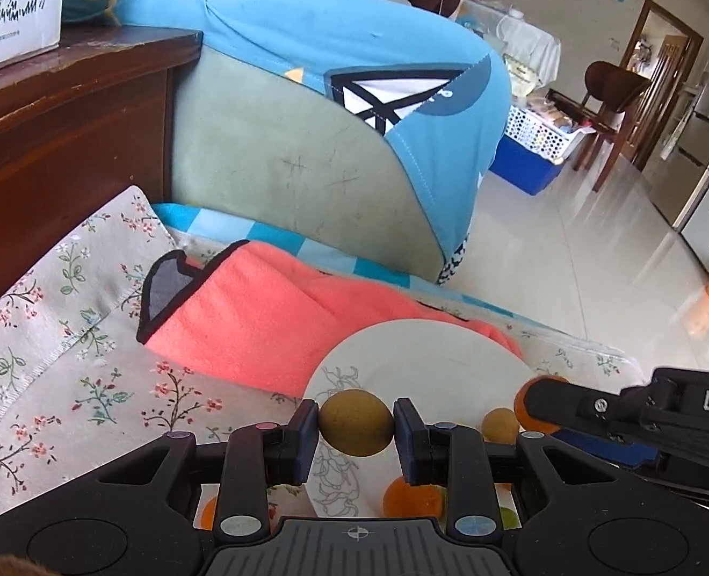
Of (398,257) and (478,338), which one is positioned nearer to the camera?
(478,338)

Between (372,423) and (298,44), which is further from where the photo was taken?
(298,44)

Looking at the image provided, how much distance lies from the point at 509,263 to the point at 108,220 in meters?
1.060

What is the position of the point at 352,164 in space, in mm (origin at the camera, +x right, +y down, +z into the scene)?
(-2, -113, 354)

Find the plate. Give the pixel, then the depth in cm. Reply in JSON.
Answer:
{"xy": [413, 355], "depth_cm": 28.5}

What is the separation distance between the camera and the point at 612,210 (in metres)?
1.927

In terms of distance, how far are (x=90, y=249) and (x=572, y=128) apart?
5.578ft

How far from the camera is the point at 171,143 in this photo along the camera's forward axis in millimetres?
388

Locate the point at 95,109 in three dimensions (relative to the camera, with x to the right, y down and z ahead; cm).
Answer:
(-20.4, -14.4, 24.6)

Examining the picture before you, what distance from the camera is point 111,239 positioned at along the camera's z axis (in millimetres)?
293

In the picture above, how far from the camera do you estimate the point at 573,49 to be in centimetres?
325.4

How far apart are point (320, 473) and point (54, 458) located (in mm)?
163

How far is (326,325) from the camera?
0.912 ft

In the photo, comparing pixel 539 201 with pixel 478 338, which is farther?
pixel 539 201

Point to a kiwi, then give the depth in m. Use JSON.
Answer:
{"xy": [356, 423], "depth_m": 0.125}

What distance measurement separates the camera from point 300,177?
37.7 centimetres

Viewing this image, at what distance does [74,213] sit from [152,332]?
14.4 centimetres

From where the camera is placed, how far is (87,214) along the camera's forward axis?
0.945ft

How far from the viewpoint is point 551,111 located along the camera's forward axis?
1437mm
